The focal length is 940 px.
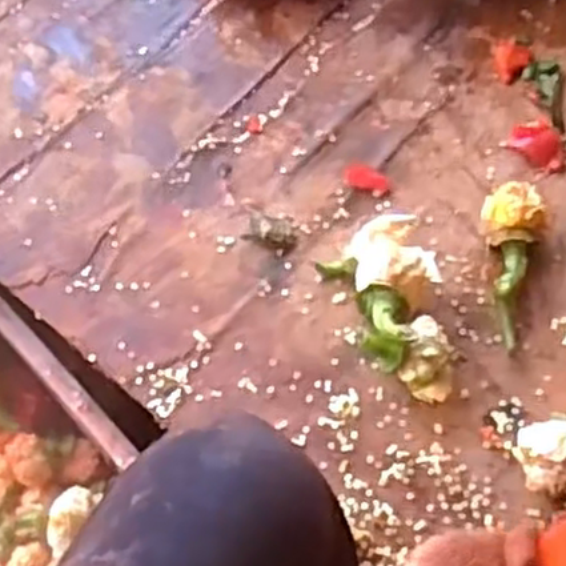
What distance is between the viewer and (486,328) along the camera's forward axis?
606 mm

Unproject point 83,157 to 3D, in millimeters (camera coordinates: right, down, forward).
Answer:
(-146, -91, 680)

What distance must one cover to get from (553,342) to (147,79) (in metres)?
0.35

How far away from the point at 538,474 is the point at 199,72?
0.38 meters

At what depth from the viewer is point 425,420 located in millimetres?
577

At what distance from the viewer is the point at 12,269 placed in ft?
2.09

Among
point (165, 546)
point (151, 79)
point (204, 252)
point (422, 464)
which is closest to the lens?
point (165, 546)

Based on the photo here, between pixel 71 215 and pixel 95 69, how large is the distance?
0.13m

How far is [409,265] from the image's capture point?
1.888ft

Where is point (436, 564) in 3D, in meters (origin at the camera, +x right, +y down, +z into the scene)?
(0.055, 0.101, 0.338)

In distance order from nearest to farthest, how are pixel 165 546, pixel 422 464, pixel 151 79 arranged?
pixel 165 546, pixel 422 464, pixel 151 79

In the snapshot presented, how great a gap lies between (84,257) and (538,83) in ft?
1.14

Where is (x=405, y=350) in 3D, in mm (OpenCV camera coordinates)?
(73, 41, 562)

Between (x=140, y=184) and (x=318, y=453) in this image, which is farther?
(x=140, y=184)

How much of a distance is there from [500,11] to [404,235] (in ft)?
0.75

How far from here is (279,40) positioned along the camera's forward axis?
72.7cm

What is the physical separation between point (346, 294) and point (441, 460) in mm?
122

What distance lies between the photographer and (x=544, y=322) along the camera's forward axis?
0.60 m

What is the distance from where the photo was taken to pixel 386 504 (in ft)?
1.83

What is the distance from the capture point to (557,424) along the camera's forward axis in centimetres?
53.9

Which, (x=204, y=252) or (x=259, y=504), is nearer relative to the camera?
(x=259, y=504)

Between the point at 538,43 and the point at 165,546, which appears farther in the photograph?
the point at 538,43

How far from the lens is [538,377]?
1.940 feet
